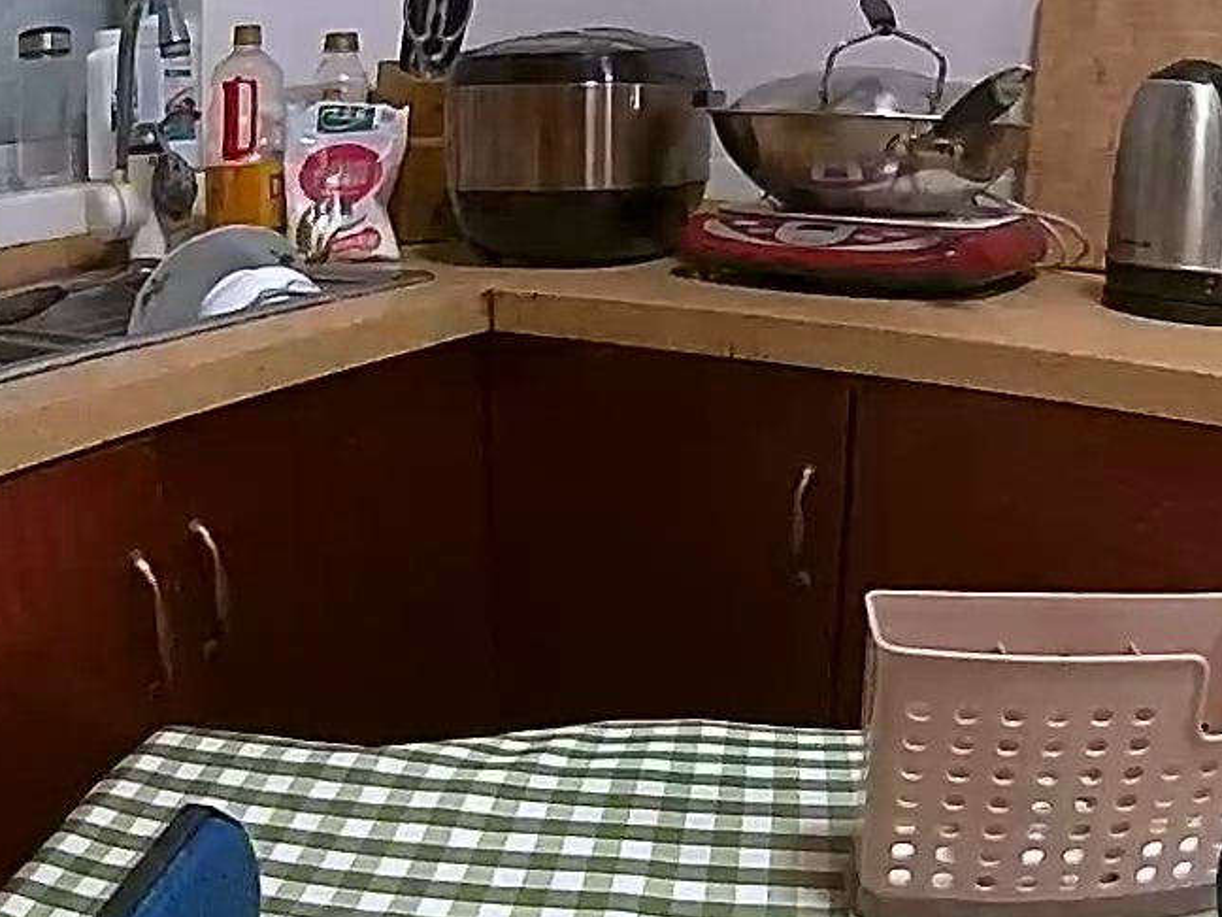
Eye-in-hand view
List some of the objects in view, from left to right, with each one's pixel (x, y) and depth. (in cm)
1. rice cooker: [591, 144]; 112.7 cm
2. red induction cooker: [823, 253]; 101.0 cm

